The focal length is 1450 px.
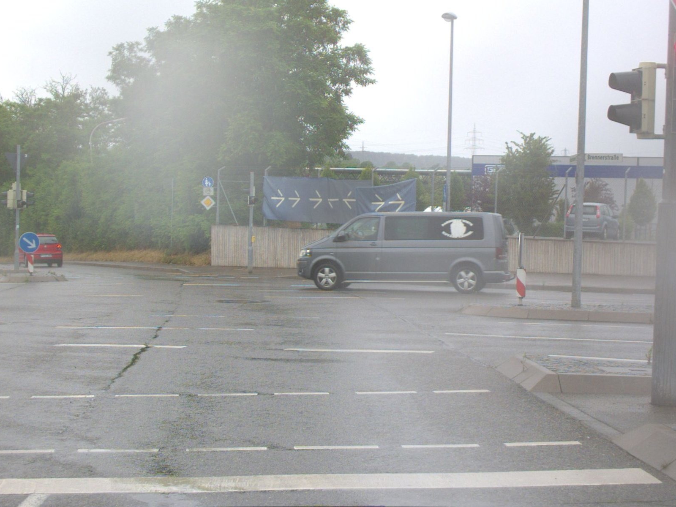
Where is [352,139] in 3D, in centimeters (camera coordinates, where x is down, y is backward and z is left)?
(-433, -5537, -58)

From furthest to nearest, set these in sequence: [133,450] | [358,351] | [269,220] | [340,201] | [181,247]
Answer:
1. [181,247]
2. [269,220]
3. [340,201]
4. [358,351]
5. [133,450]

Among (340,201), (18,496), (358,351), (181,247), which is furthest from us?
(181,247)

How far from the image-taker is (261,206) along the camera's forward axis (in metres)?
54.8

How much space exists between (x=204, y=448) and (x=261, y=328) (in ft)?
38.0

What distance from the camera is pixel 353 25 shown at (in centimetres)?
5625

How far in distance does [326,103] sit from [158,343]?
35485 millimetres

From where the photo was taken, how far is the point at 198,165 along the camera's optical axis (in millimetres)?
60616

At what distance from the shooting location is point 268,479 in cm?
865

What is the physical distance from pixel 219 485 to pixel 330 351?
29.4ft

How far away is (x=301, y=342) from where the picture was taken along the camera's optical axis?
19.0m

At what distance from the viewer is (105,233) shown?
79385mm

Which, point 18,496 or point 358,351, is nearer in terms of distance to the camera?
point 18,496

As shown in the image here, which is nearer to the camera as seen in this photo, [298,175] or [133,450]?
[133,450]

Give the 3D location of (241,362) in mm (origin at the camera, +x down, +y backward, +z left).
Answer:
(1205, -16117, 1078)

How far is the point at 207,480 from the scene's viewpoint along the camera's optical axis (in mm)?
8626

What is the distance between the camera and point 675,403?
8559 mm

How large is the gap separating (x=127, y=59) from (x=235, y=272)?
19.7m

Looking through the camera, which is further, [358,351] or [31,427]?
[358,351]

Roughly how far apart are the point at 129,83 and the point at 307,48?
2155 centimetres

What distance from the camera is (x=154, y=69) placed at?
64041 mm

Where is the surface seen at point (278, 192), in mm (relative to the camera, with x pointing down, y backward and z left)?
(-2120, -50799, 2077)

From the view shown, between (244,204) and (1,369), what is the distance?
3944cm
